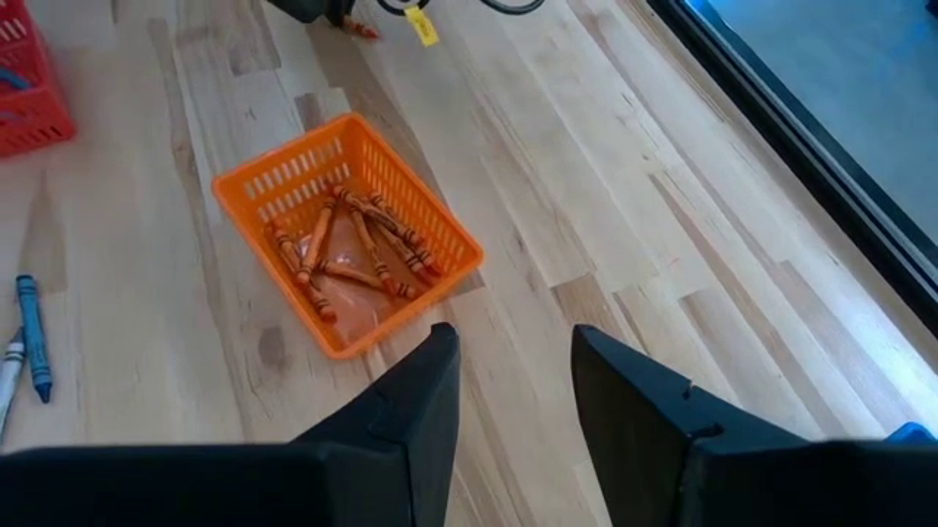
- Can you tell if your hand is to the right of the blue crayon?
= Yes.
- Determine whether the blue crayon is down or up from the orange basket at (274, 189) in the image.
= down
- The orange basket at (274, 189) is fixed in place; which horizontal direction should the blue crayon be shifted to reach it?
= right
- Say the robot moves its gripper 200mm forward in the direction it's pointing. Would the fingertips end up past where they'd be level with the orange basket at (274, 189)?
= No.
